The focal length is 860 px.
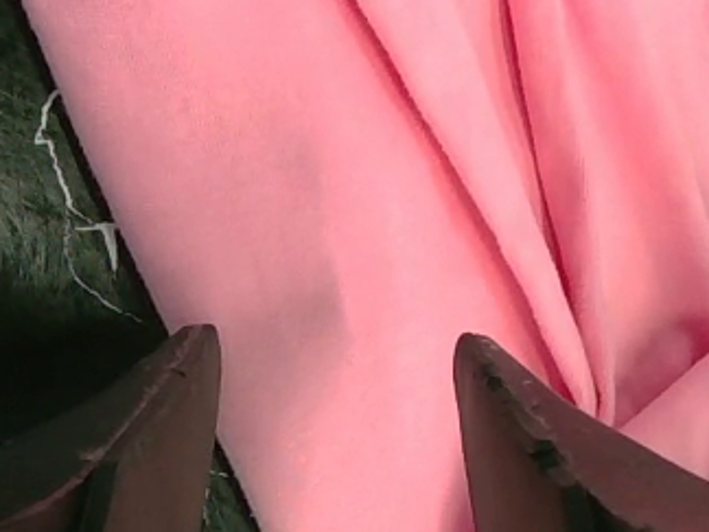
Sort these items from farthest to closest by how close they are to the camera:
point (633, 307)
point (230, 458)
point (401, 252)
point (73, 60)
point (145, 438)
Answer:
point (633, 307)
point (401, 252)
point (230, 458)
point (73, 60)
point (145, 438)

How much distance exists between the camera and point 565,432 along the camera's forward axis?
97 millimetres

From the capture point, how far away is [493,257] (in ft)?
0.653

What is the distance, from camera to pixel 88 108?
144 millimetres

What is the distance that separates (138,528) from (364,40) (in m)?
0.110

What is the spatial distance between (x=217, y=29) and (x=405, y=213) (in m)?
0.056

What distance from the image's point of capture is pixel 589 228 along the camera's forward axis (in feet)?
0.673

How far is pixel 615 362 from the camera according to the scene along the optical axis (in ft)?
0.739

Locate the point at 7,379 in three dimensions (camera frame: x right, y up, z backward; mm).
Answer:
(-58, -19, -142)

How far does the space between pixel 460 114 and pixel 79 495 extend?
12.4 centimetres

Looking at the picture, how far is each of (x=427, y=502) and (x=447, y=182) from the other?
0.236 ft

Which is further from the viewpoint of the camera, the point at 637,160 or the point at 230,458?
the point at 637,160

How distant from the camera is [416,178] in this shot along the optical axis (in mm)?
184

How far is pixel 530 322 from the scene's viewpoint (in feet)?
0.682

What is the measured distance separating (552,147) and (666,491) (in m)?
0.133

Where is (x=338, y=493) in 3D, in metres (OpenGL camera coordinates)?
(-0.003, -0.047, -0.177)

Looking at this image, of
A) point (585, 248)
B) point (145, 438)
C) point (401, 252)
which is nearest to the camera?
point (145, 438)

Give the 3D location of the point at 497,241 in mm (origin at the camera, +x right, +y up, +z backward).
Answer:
(32, 5, -191)

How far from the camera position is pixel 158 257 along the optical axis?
0.502ft

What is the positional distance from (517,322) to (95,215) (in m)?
0.104

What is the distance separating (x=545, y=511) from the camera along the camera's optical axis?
86 mm

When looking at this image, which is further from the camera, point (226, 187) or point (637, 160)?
point (637, 160)
